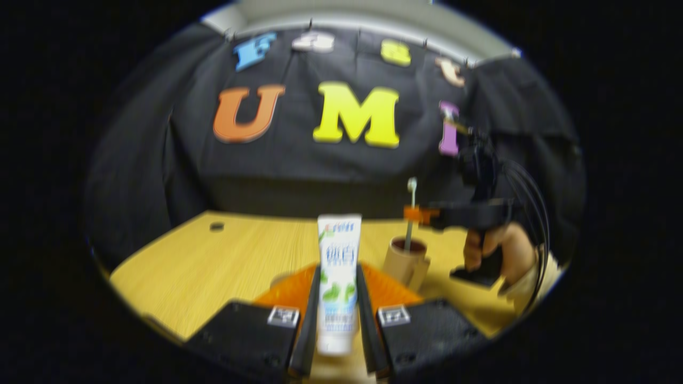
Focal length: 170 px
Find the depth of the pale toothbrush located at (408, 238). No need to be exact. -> roughly 283mm
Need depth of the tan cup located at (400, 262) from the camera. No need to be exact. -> roughly 250mm
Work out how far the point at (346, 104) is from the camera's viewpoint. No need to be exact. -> roughly 569mm
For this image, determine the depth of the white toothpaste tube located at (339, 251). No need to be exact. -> roughly 129mm
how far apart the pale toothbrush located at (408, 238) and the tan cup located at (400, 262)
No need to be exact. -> roughly 55mm
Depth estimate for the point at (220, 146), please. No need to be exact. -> roughly 506mm
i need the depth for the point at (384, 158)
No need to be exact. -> roughly 637mm
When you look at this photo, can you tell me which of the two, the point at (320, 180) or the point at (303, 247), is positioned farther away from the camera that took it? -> the point at (320, 180)
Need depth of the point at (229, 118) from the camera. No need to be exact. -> roughly 492mm
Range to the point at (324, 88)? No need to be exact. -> roughly 540mm
